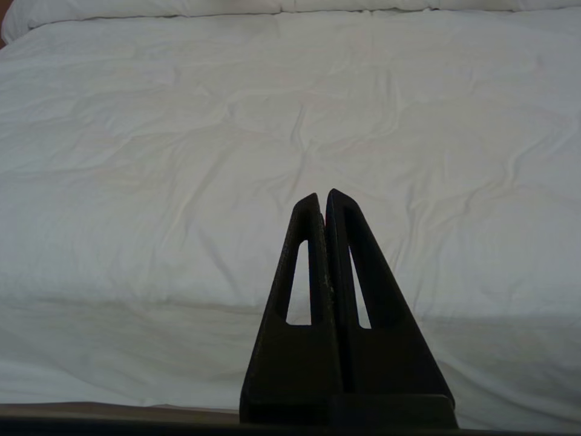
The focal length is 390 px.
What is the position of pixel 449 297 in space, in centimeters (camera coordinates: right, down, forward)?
(17.1, 8.6, 42.4)

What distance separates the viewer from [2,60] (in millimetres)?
882

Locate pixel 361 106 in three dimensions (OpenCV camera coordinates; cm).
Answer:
(12.5, -19.7, 70.0)

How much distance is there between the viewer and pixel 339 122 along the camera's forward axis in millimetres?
661

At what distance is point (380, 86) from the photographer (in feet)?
2.48

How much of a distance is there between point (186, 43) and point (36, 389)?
2.570ft

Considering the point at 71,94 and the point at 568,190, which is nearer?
the point at 568,190

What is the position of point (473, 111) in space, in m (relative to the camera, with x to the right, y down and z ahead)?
(0.315, -0.184, 0.679)

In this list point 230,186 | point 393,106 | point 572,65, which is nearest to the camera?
point 230,186

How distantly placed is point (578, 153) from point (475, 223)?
246mm

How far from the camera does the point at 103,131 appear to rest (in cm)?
65.2

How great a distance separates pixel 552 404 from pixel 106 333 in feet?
1.82

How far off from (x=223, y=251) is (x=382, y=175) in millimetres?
245

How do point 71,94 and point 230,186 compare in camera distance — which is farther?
point 71,94

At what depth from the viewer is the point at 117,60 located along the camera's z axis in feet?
2.90

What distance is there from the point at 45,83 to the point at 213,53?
1.165 feet

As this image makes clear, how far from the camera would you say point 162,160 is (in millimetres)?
586

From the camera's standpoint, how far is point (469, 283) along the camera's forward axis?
1.407 ft

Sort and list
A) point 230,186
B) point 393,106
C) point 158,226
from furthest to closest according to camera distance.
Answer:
1. point 393,106
2. point 230,186
3. point 158,226

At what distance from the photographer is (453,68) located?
816mm

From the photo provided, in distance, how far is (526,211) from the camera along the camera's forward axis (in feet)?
1.61

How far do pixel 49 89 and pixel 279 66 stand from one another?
1.526 feet

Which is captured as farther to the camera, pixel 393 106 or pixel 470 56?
pixel 470 56
